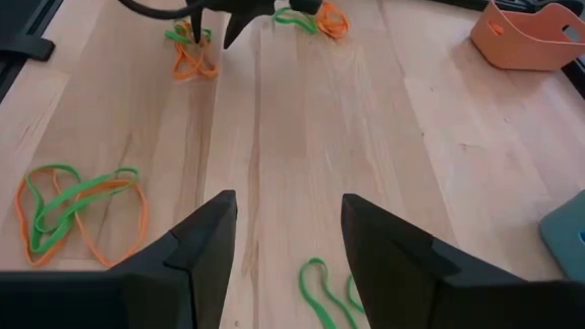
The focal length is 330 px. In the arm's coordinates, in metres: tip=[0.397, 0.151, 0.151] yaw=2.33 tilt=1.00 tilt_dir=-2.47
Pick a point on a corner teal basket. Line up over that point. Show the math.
Corner teal basket: pixel (563, 222)
Spot straight below the gripper: (246, 302)
Error right in the image ~ 0.290 m
Error up in the image ~ 0.073 m
Image right, in the arm's axes = (cos(yaw), sin(yaw)) = (cos(2.33), sin(2.33)) = (-0.688, 0.725)
Image up, in the arm's axes = (-sin(yaw), cos(yaw)) = (-0.725, -0.688)
Move = error right * image right + error up * image up = 0.290 * (-0.688, 0.725) + 0.073 * (-0.725, -0.688) = (-0.252, 0.160) m
New position = tip + move = (0.397, 0.151) + (-0.252, 0.160) = (0.145, 0.311) m
Length of the move = sqrt((-0.252)**2 + 0.160**2) = 0.299 m
Lined up to begin with (within 0.02 m)? 0.299 >= 0.02, so no
